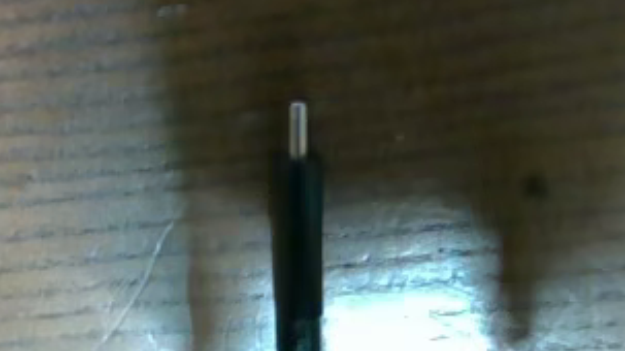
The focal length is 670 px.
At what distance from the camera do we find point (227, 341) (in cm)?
11.0

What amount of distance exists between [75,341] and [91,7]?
5.5cm

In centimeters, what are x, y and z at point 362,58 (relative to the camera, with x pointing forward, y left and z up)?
(9.3, -0.7, 1.6)

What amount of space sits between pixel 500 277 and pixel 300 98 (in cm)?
4.1

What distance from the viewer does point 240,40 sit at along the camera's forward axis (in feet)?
0.308

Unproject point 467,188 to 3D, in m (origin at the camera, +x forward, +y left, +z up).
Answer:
(0.098, -0.023, -0.002)

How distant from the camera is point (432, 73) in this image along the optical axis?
0.093 m

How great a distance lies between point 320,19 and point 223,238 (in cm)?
3.6

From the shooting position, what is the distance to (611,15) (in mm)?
88

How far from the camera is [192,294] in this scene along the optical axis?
108mm

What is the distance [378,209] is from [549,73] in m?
0.031

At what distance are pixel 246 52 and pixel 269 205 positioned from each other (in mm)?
23

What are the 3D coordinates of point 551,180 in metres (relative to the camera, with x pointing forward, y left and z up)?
(0.096, -0.035, -0.001)

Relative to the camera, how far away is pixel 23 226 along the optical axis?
106 millimetres

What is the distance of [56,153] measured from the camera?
102 mm

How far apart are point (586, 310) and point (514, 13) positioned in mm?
47

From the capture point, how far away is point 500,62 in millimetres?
91

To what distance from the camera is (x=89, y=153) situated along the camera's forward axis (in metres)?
0.101
